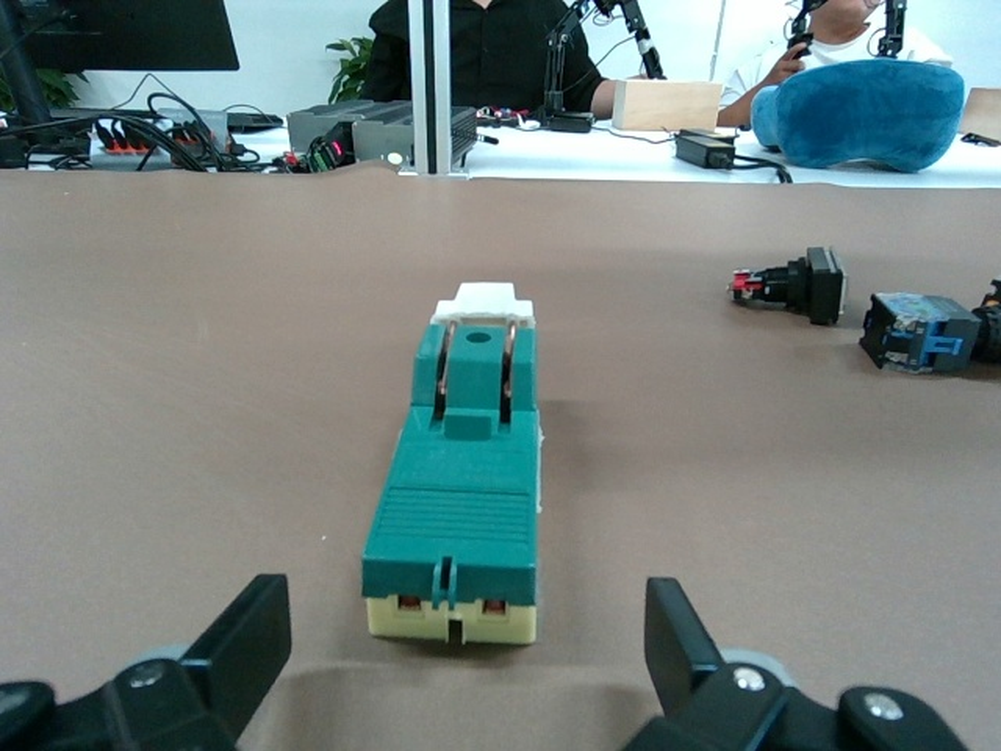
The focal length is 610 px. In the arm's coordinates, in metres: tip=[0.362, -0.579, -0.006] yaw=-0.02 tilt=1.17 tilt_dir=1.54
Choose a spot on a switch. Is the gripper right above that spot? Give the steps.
Switch: pixel (462, 470)
Where the gripper would land: (467, 611)
Error right in the image ≈ -0.004 m
Error up in the image ≈ 0.026 m
Image right, in the arm's axes = (cos(yaw), sin(yaw)) = (cos(-0.02), sin(-0.02)) = (1.000, -0.020)
Image up, in the arm's axes = (-sin(yaw), cos(yaw)) = (0.020, 1.000)
Move = error right · image right + error up · image up = -0.004 · (1.000, -0.020) + 0.026 · (0.020, 1.000) = (-0.003, 0.026) m
Goal = tip + move = (0.362, -0.579) + (-0.003, 0.026) = (0.359, -0.553) m
Distance to move = √((-0.003)² + 0.026²) = 0.026 m
Lined up (within 0.02 m)? 0.026 ≥ 0.02, so no
